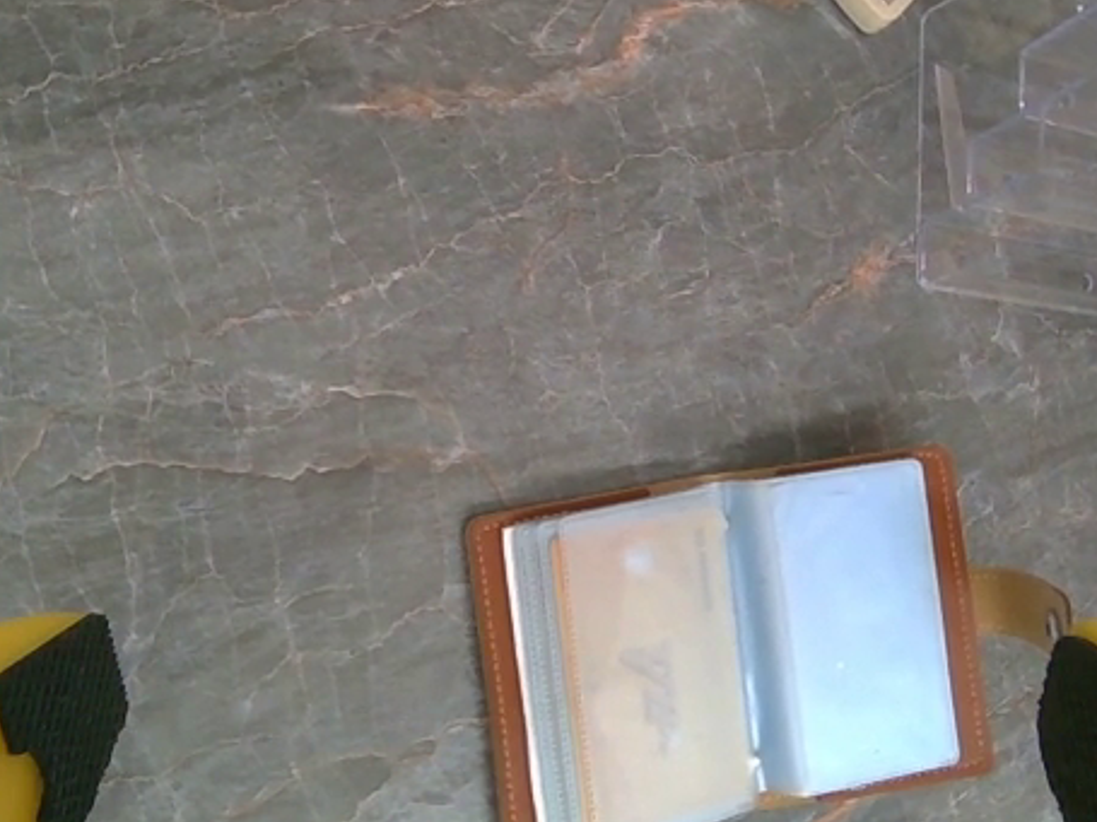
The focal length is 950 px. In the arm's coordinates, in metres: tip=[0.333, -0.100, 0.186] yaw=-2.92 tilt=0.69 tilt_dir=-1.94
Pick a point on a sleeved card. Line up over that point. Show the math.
Sleeved card: pixel (642, 661)
Going straight down, the gripper lands at: (315, 510)
Gap right in the picture ≈ 0.090 m
Gap up in the picture ≈ -0.047 m
Picture right, in the arm's axes = (cos(yaw), sin(yaw)) = (cos(-2.92), sin(-2.92)) = (-0.976, -0.220)
Picture up, in the arm's axes = (-sin(yaw), cos(yaw)) = (0.220, -0.976)
Move = gap right × picture right + gap up × picture up = 0.090 × (-0.976, -0.220) + (-0.047) × (0.220, -0.976) = (-0.098, 0.026) m
New position = tip + move = (0.333, -0.100) + (-0.098, 0.026) = (0.235, -0.074) m
Distance to move = √((-0.098)² + 0.026²) = 0.101 m
Lined up before moving (within 0.02 m)? 0.101 ≥ 0.02, so no
